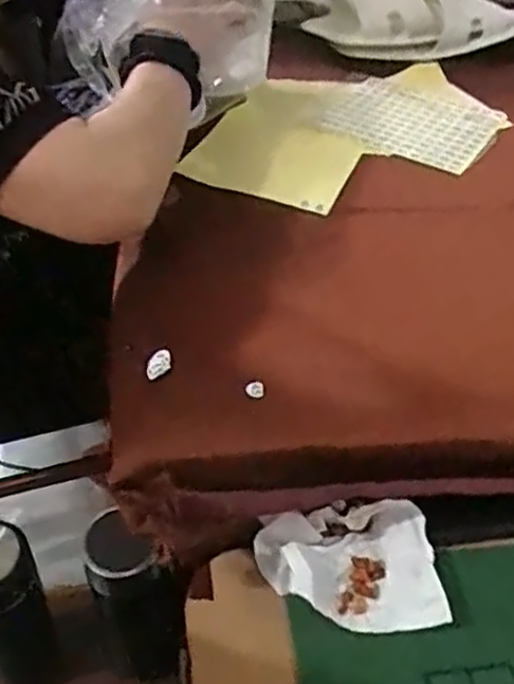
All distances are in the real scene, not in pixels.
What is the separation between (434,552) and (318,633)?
101mm

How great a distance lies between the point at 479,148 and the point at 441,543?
42.8 cm

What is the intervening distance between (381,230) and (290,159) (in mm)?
192

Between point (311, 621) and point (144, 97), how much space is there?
0.420 meters

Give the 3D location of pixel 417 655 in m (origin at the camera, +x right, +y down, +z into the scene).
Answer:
(0.104, 0.205, 0.476)

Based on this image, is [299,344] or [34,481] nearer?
[299,344]

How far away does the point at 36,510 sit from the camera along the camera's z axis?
1.412 m

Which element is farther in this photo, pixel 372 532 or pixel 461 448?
pixel 372 532

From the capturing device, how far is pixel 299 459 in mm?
473

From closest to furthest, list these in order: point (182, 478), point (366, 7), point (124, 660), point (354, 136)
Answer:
1. point (182, 478)
2. point (124, 660)
3. point (354, 136)
4. point (366, 7)

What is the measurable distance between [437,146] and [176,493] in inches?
19.23

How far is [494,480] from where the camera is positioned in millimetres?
497

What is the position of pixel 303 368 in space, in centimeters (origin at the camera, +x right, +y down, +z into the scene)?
(3.3, 1.9, 51.4)

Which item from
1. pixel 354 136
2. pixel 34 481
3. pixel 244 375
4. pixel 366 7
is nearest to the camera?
pixel 244 375

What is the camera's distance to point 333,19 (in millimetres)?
915

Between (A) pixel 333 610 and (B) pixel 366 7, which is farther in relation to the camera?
(B) pixel 366 7

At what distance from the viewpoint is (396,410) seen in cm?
51.6

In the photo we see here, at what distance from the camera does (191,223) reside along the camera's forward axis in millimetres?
627

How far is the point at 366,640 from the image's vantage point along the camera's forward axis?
483 millimetres

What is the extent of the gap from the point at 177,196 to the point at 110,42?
172mm

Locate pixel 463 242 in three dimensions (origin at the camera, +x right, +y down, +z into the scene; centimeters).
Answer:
(17.4, -8.4, 60.6)

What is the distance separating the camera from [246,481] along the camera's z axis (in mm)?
462

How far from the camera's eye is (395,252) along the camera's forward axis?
0.590 m
